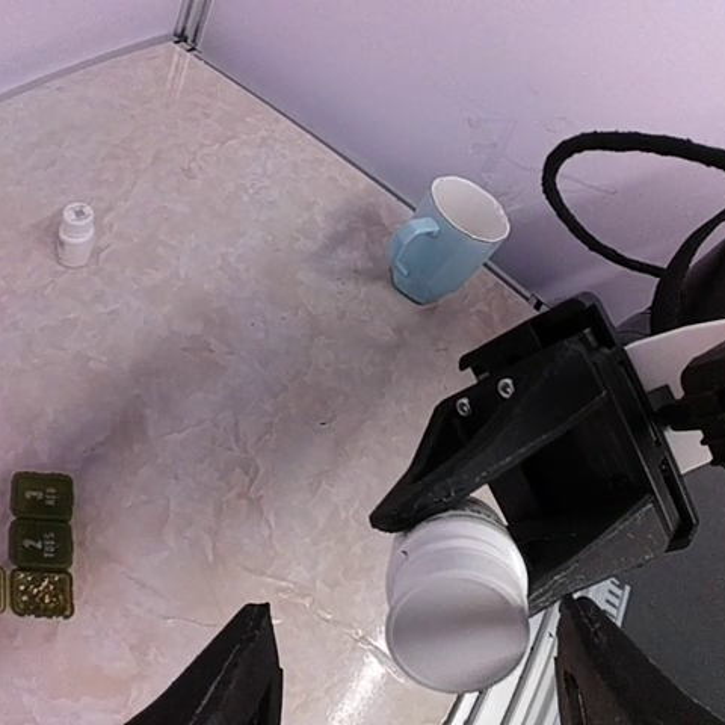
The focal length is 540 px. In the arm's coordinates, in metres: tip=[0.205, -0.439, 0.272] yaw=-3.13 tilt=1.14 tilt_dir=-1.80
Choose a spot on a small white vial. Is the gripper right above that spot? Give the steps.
Small white vial: pixel (74, 240)
Going straight down, the gripper lands at: (416, 627)
Error right in the picture: about -0.176 m
Error up in the picture: about 0.274 m
Picture right, in the arm's axes = (cos(yaw), sin(yaw)) = (cos(-3.13), sin(-3.13)) = (-1.000, -0.012)
Picture up, in the arm's axes = (-sin(yaw), cos(yaw)) = (0.012, -1.000)
Move = error right * picture right + error up * picture up = -0.176 * (-1.000, -0.012) + 0.274 * (0.012, -1.000) = (0.179, -0.272) m
Target = tip + move = (0.205, -0.439) + (0.179, -0.272) = (0.384, -0.711) m
Length of the move = sqrt(0.179^2 + (-0.272)^2) = 0.326 m
Lined up (within 0.02 m)? 0.326 >= 0.02, so no
